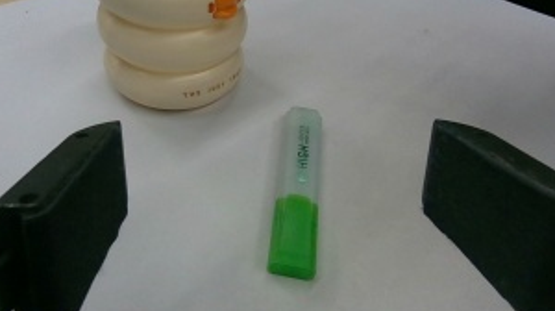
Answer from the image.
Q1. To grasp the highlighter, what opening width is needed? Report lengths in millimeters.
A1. 23 mm

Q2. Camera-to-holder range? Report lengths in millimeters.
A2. 230 mm

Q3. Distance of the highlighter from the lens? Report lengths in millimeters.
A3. 227 mm

